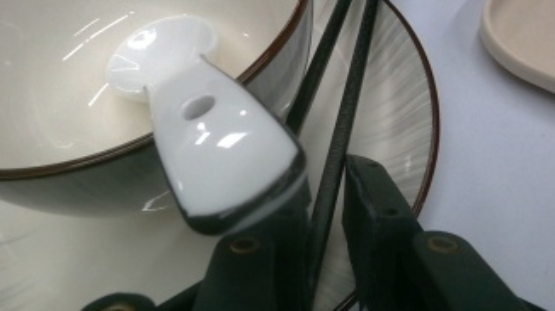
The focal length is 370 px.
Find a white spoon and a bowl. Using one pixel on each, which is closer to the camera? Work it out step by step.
White spoon: at (230, 152), depth: about 5.1 cm
Bowl: at (40, 141), depth: about 12.3 cm
Comparison: 5.1 < 12.3
Closer: white spoon
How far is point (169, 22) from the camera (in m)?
0.14
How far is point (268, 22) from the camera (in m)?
0.13
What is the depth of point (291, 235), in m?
0.08
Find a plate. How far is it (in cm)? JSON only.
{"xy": [22, 264], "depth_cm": 12.7}
